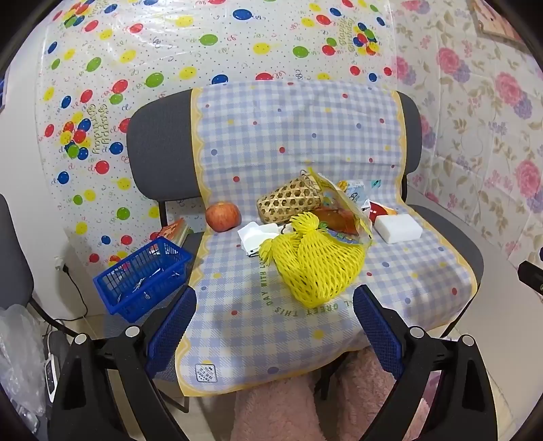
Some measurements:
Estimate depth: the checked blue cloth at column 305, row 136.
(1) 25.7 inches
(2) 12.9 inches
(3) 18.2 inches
3
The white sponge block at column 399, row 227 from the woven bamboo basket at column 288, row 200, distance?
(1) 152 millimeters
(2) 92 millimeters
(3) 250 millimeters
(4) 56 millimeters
3
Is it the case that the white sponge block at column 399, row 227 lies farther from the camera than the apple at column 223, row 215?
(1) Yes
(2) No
2
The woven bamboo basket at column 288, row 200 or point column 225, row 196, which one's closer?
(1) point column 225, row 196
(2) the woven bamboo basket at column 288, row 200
2
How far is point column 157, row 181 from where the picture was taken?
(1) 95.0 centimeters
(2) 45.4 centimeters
2
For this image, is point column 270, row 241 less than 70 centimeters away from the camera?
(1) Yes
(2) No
1
